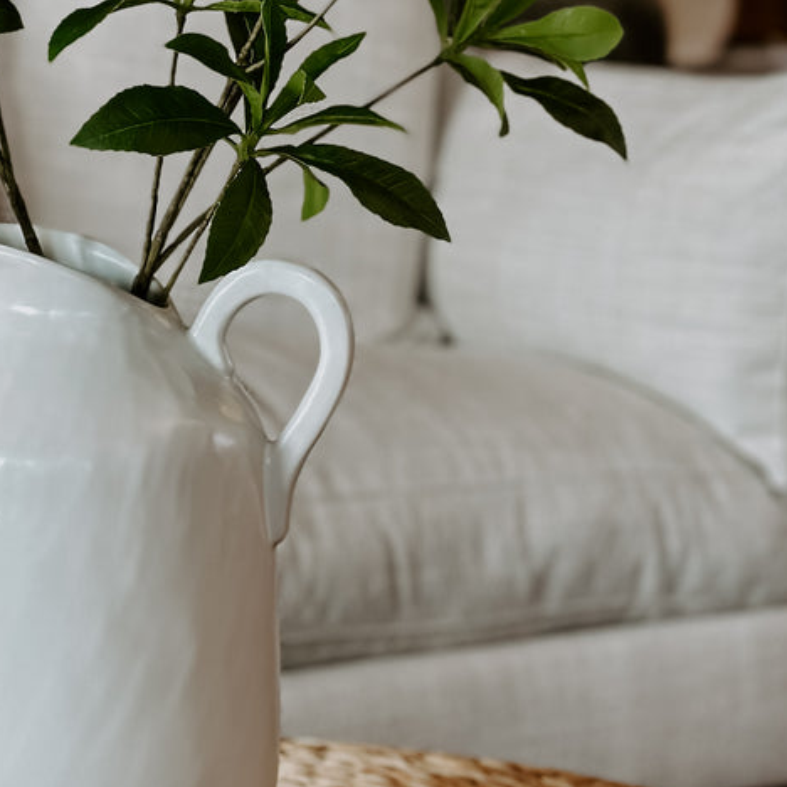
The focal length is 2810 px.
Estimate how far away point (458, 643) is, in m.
1.91
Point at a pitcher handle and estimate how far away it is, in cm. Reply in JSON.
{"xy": [320, 382], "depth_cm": 112.2}
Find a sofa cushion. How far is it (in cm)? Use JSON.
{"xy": [518, 507], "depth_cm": 191.7}
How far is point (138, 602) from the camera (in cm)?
106.8
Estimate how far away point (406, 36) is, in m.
2.25
